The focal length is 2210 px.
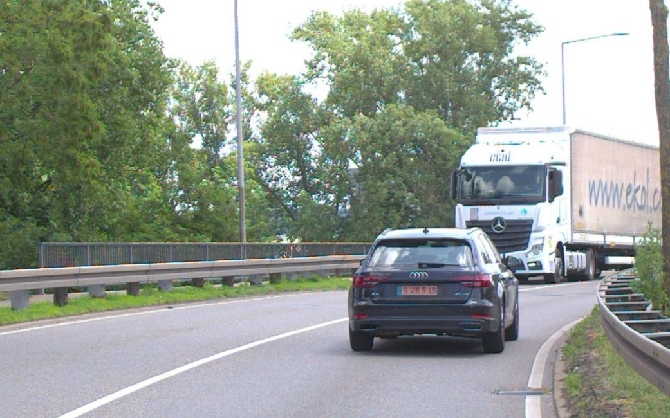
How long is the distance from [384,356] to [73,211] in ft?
73.9

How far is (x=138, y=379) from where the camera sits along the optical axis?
2121 centimetres

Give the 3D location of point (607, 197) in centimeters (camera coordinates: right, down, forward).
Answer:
(739, -29, 6002)

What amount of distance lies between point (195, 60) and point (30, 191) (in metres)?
5.27

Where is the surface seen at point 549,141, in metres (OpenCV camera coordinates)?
(5.56, -1.74, 57.47)

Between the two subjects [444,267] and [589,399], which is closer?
[589,399]

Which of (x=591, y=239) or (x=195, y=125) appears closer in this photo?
(x=195, y=125)

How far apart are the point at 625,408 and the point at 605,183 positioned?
43.6 meters

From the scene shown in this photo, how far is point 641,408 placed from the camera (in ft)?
54.7

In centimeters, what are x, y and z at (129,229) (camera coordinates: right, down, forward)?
(-523, 52, 5582)

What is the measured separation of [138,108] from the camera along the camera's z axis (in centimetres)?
4668

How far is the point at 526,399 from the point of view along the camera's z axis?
19.3m

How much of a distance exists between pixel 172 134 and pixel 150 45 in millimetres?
2530

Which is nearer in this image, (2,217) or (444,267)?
(444,267)

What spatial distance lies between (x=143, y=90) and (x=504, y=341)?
22242mm

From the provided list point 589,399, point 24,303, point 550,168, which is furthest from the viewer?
point 550,168

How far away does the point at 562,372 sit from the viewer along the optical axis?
901 inches

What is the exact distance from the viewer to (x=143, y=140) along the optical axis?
153 ft

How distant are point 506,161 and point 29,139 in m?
17.2

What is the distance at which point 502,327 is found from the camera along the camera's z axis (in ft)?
79.3

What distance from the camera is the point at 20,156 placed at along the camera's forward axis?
43.4m

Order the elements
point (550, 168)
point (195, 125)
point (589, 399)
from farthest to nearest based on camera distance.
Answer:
point (550, 168) > point (195, 125) > point (589, 399)

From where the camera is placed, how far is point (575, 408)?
18.4m
